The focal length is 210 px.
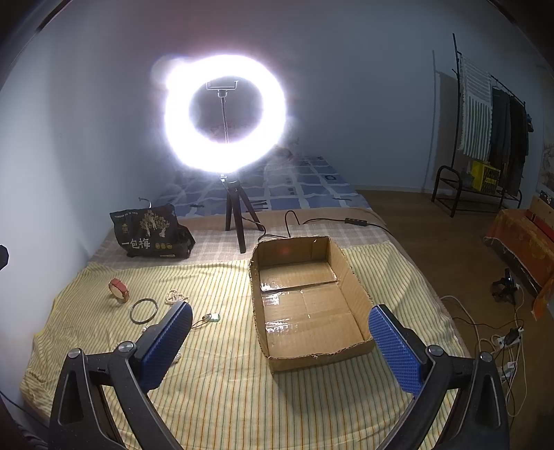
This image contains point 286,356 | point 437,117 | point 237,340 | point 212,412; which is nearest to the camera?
point 212,412

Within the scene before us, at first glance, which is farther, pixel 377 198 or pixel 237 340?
pixel 377 198

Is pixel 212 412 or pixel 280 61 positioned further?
pixel 280 61

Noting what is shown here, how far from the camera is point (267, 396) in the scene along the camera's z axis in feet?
0.785

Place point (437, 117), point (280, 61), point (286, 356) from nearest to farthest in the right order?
point (286, 356) < point (280, 61) < point (437, 117)

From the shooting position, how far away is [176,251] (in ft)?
1.651

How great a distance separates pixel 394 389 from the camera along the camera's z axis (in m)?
0.220

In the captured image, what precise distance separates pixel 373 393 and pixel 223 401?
0.214m

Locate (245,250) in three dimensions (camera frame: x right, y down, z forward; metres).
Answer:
(-0.085, 0.026, 0.543)

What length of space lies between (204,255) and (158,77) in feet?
3.707

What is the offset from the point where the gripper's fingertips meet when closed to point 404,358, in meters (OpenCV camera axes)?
(0.050, 0.011, -0.064)

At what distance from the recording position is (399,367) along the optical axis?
68 millimetres

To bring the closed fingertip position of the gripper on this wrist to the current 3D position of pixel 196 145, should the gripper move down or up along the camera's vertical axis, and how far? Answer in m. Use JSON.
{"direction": "up", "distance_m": 0.256}

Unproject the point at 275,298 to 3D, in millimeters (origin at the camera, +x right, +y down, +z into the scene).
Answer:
(-6, 110, 391)

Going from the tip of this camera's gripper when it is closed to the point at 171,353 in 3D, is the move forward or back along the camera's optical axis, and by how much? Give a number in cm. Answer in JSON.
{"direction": "back", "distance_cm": 5.2}

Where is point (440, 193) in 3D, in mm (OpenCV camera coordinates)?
(1726, -504, 1751)

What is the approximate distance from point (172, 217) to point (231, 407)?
0.421m

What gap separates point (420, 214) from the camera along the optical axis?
142.7 centimetres

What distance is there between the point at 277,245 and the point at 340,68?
1.684m

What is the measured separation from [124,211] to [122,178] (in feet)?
1.302

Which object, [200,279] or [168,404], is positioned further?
[200,279]

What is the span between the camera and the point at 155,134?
3.037 feet

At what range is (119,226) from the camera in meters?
0.481

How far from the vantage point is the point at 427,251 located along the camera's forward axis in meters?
1.056

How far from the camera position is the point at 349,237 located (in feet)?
1.860

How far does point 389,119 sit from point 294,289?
183.8 centimetres

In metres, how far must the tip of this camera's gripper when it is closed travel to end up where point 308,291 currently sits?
0.287
